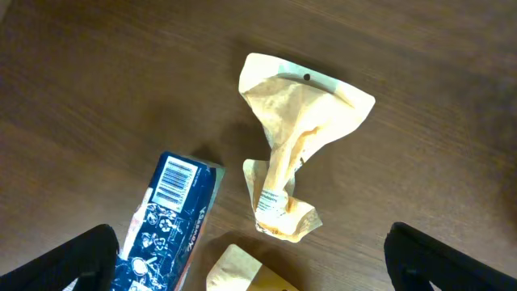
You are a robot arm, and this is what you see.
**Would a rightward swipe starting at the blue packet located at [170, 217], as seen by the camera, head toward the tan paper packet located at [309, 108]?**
yes

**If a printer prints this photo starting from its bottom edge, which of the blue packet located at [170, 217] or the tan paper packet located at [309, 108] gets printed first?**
the blue packet

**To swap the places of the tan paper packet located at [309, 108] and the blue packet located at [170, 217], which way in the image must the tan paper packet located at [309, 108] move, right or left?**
left

